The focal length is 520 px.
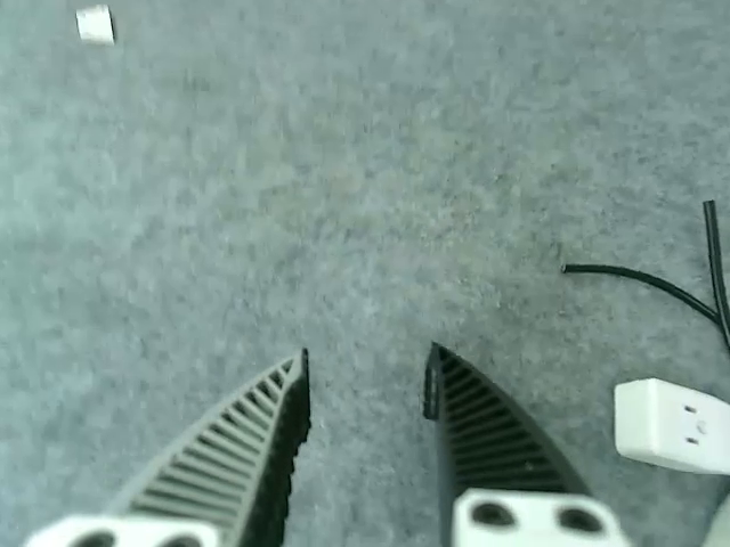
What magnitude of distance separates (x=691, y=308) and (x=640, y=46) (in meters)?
0.116

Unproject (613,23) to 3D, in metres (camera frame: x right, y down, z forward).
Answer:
(0.112, -0.107, 0.225)

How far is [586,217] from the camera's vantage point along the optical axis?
0.216 meters

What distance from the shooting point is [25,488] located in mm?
190

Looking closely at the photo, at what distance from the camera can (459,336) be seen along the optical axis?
0.678ft

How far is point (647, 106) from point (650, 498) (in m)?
0.161

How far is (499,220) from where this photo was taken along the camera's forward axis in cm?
21.4

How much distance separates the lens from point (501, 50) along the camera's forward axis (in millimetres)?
223

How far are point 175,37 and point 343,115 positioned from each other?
7.7 cm

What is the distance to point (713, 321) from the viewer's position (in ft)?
0.703

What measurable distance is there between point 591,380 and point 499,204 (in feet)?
0.260

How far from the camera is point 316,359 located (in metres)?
0.202

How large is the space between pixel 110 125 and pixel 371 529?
0.187m

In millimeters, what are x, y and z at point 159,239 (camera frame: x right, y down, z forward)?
(-77, -12, 206)

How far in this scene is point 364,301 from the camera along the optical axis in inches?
8.13

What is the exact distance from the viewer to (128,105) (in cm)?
21.2

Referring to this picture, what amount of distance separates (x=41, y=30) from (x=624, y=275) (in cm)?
25.9

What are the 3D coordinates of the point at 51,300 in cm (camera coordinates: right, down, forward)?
(-11.7, 1.2, 20.1)
